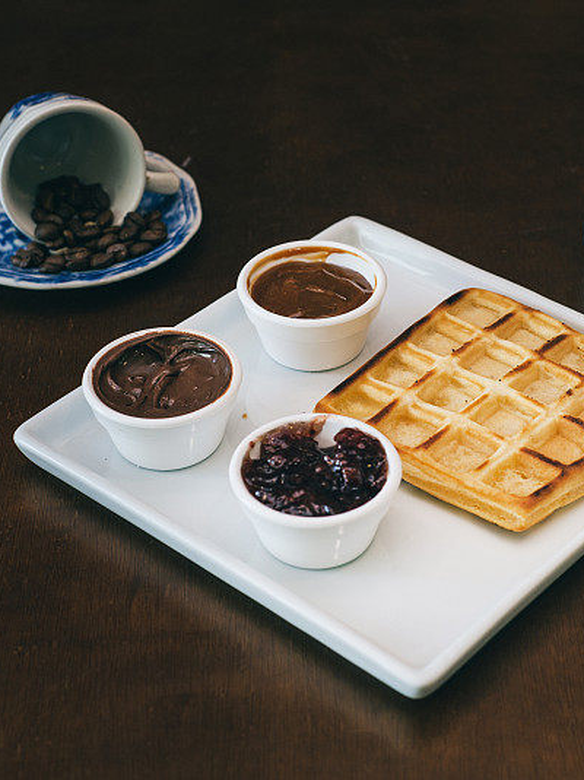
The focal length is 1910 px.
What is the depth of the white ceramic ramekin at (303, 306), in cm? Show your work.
Opposite edges: (236, 289), (386, 289)
Real size ≈ 6.9 cm
Size in the image = 386 − 236 = 150 px
Distance from the camera = focal length × real size ÷ size in the image = 1910 × 6.9 ÷ 150 = 87.9 cm
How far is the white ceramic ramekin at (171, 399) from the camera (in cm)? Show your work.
Opposite edges: (81, 388), (240, 387)
Real size ≈ 6.8 cm
Size in the image = √((240 − 81)² + (388 − 387)²) = 159 px
Distance from the camera = focal length × real size ÷ size in the image = 1910 × 6.8 ÷ 159 = 81.7 cm
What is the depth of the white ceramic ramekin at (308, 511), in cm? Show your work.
Opposite edges: (230, 483), (400, 483)
Real size ≈ 6.9 cm
Size in the image = 400 − 230 = 170 px
Distance from the camera = focal length × real size ÷ size in the image = 1910 × 6.9 ÷ 170 = 77.5 cm
